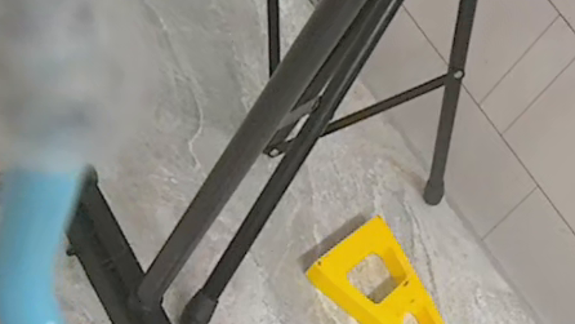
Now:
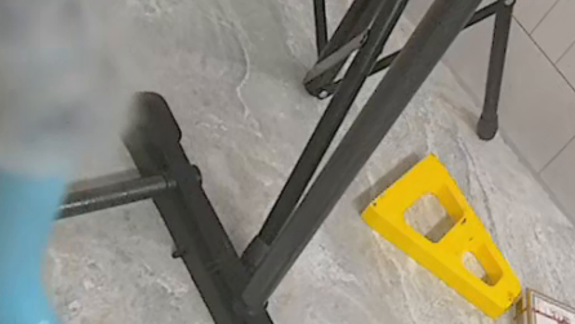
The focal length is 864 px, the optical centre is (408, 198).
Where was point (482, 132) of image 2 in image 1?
[429, 196]
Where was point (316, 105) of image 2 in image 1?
[267, 162]
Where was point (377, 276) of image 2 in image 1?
out of view
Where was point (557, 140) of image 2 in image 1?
[501, 207]
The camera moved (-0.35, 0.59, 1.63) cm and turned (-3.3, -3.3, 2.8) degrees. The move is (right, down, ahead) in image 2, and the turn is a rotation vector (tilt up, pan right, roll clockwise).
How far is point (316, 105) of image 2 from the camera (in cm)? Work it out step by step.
In image 1: (267, 162)
Lens distortion: small, but non-square pixels can throw off triangulation
Depth ≈ 67.9 cm
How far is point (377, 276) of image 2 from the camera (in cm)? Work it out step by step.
In image 1: out of view, so can't triangulate
Depth ≈ 61.8 cm
